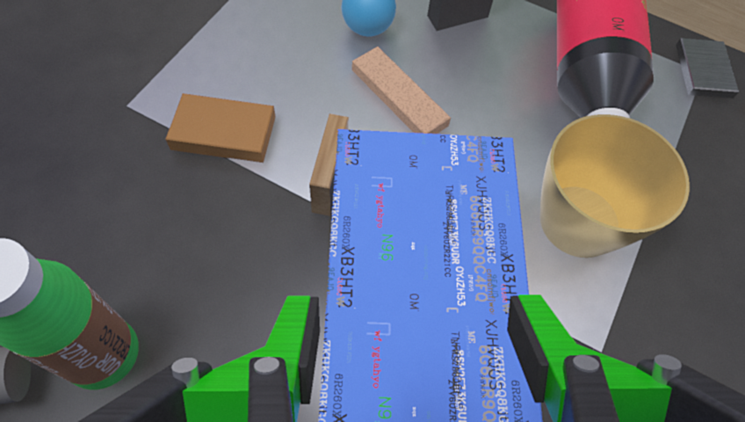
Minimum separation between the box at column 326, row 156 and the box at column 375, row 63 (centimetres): 4.7
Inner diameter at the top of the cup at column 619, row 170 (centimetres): 7.8
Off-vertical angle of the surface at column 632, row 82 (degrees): 49
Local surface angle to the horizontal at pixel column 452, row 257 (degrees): 0
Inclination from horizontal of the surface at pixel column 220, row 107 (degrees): 0
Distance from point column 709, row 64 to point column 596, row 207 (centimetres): 17.1
